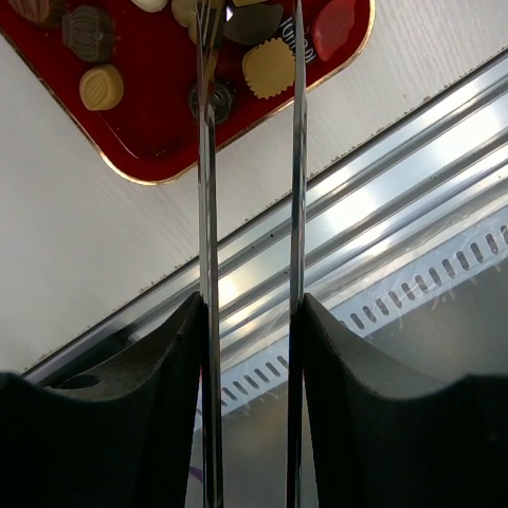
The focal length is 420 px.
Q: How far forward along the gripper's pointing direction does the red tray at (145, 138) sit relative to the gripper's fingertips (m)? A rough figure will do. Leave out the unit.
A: 0.13
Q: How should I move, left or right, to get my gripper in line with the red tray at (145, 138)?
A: left
